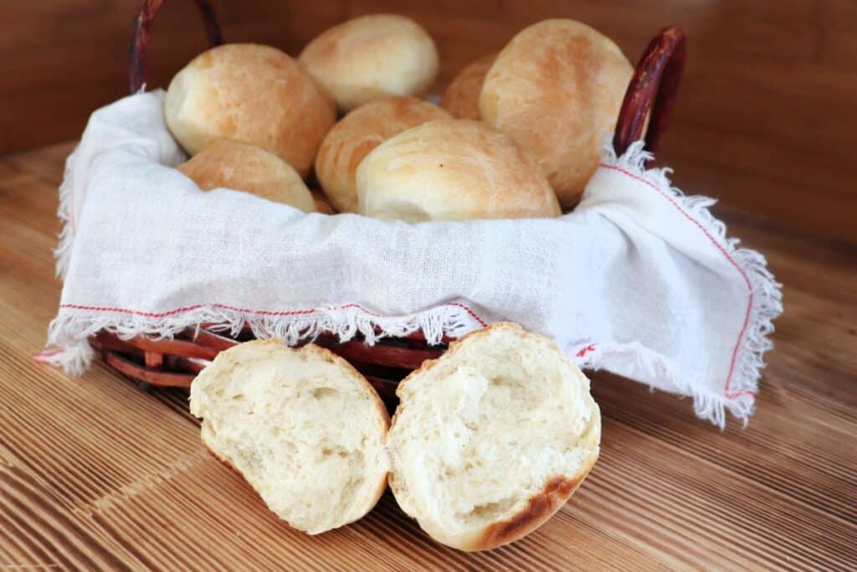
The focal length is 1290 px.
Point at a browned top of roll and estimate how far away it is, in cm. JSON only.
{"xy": [558, 99], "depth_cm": 67.2}
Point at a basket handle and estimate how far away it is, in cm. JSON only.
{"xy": [652, 91], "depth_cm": 61.3}
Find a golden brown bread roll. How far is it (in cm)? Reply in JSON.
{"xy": [452, 176], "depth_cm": 59.4}
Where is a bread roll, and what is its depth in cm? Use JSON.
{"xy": [492, 438], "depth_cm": 53.2}
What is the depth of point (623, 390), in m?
0.666
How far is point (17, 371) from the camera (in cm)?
64.8
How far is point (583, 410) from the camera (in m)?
0.536
